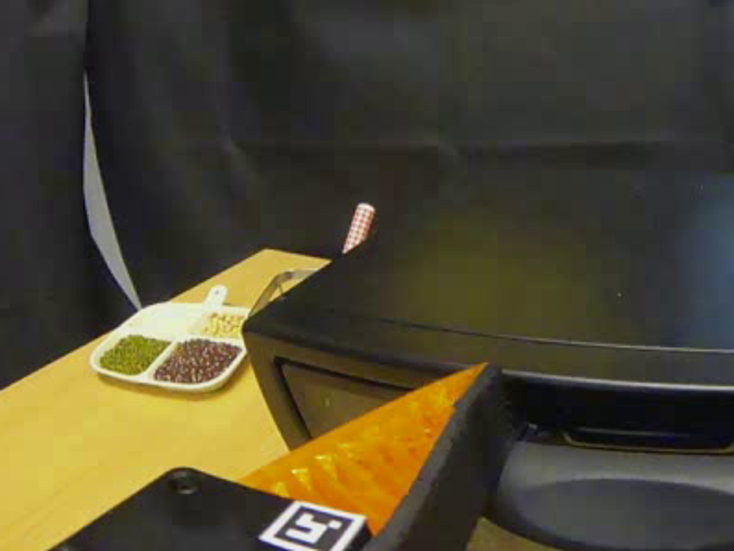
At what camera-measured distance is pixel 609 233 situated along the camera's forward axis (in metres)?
0.232

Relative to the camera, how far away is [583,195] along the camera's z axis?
280mm

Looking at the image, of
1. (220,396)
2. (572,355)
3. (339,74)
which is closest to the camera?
(572,355)

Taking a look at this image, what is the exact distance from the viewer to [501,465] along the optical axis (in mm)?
145

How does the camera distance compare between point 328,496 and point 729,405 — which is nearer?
point 328,496

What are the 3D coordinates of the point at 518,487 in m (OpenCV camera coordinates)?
(0.031, 0.060, 0.139)

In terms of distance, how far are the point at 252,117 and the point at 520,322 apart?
2.200ft

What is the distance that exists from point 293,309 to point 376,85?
0.519m

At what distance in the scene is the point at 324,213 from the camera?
30.32 inches

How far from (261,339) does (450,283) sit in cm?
7.0

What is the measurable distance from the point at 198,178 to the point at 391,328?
0.728 meters

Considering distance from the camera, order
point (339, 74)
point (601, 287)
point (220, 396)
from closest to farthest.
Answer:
point (601, 287), point (220, 396), point (339, 74)

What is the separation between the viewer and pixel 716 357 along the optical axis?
0.140m

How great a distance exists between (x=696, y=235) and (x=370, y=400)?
14.5 centimetres

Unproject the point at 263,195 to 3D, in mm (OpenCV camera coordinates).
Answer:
(-143, -113, 810)

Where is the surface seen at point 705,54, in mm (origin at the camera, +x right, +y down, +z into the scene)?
(314, -243, 474)

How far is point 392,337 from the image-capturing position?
7.32 inches

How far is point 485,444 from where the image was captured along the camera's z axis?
0.445ft

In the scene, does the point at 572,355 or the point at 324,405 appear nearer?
the point at 572,355

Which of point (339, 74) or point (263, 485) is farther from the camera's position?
point (339, 74)

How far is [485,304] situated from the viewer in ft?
0.642

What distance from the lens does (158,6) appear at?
2.595 feet

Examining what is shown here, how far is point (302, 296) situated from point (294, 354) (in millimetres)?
31
